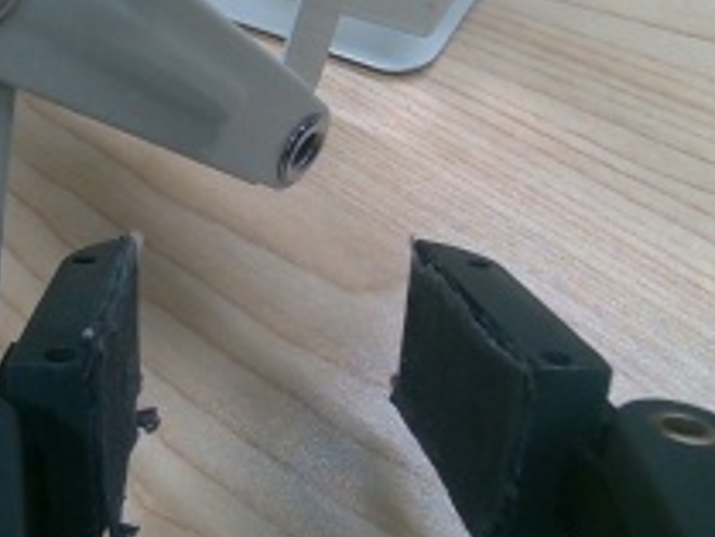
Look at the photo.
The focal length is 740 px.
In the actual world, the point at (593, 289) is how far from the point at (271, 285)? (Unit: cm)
5.8 cm
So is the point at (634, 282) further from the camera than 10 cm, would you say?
yep
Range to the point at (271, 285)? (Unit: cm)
14.2 cm
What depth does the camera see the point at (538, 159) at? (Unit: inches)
6.3 in
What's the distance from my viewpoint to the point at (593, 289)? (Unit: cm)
14.4 cm
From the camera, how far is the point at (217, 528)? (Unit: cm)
11.9 cm
